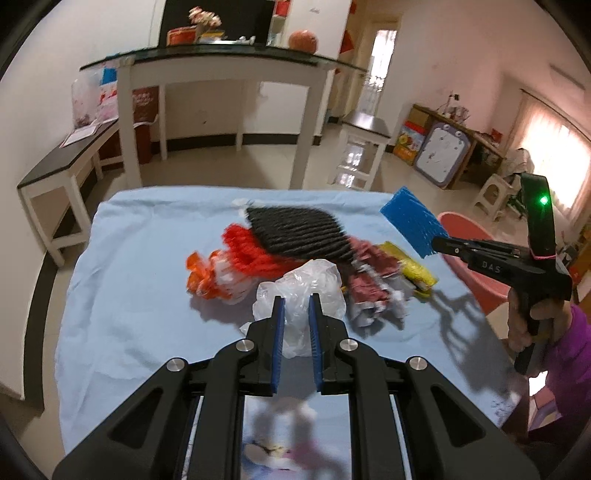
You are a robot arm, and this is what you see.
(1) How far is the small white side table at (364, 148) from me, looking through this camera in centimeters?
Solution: 221
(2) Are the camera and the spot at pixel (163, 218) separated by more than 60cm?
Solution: Nope
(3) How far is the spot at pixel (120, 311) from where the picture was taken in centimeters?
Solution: 17
